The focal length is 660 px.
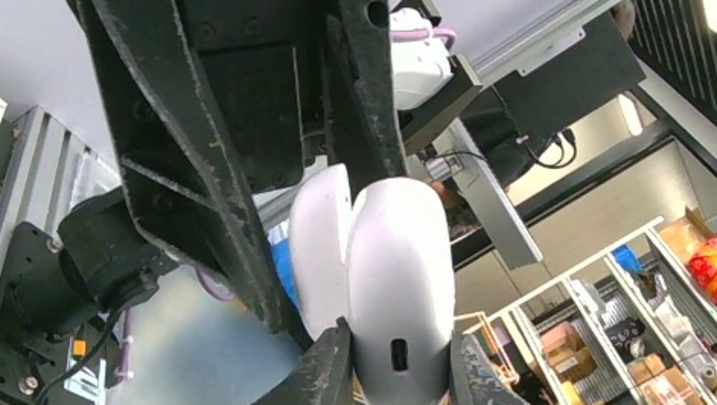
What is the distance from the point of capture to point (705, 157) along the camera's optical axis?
4511mm

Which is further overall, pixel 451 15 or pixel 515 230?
pixel 515 230

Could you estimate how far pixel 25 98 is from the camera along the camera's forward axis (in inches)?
31.61

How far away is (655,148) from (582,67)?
4.12 meters

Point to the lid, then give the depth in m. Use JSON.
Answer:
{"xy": [315, 250], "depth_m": 0.155}

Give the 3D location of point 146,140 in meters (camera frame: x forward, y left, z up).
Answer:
(0.205, 0.063, 0.018)

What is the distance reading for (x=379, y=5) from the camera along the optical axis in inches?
7.83

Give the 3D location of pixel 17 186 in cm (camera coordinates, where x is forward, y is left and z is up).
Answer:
(68.4, 34.0, 1.4)

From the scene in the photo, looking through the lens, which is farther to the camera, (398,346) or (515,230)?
(515,230)

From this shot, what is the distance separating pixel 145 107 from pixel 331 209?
7.9 centimetres

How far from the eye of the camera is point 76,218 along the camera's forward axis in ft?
1.74

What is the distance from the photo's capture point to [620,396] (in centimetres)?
377.0

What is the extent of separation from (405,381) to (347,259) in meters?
0.03

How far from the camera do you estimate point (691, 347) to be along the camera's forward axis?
11.986 feet

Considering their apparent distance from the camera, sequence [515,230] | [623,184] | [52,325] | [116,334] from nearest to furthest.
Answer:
[52,325] → [116,334] → [515,230] → [623,184]

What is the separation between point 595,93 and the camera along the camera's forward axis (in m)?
1.01

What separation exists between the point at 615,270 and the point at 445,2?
3.65 meters

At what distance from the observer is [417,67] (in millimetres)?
479
